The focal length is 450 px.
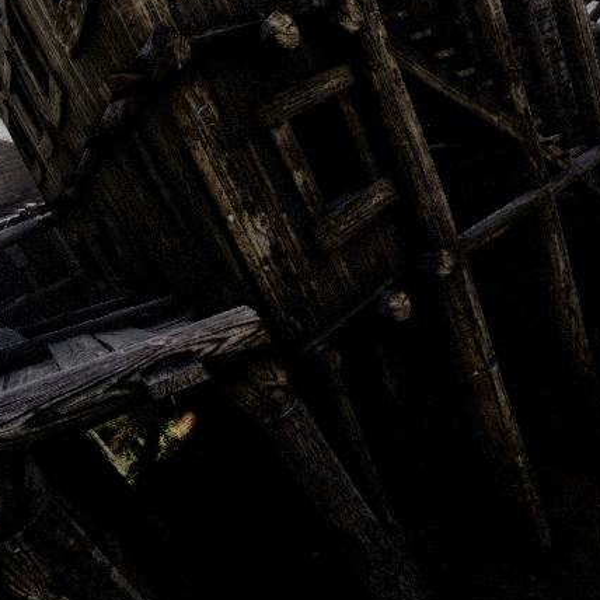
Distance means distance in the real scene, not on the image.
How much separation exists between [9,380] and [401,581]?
4.25 m

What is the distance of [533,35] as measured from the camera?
9.97 m

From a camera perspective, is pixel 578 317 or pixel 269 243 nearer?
pixel 269 243

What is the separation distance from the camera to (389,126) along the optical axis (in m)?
5.06

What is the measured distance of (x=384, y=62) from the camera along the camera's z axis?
16.1 feet

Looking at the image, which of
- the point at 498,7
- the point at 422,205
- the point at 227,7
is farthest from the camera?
the point at 498,7

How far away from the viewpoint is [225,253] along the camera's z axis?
4641 millimetres

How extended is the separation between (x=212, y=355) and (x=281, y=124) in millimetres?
2363

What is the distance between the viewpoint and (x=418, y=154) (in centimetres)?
512

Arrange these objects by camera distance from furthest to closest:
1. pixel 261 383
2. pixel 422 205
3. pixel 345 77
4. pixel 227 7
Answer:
pixel 422 205 > pixel 345 77 > pixel 227 7 > pixel 261 383

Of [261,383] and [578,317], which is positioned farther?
[578,317]

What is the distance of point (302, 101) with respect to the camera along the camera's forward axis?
180 inches

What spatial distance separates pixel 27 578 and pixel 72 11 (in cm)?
480

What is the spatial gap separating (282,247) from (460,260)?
242cm

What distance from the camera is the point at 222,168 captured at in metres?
4.13

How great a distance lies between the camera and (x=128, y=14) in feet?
12.8

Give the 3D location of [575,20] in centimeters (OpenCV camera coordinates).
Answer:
(440, -444, 708)

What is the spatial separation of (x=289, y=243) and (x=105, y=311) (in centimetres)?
417

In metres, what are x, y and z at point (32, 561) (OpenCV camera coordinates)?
(-1.69, 1.68, 2.92)

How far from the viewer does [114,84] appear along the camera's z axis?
3.85 metres

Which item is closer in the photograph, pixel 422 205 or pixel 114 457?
pixel 422 205

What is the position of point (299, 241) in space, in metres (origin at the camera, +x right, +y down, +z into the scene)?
(0.01, -0.57, 4.56)

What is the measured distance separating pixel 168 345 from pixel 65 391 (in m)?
0.73
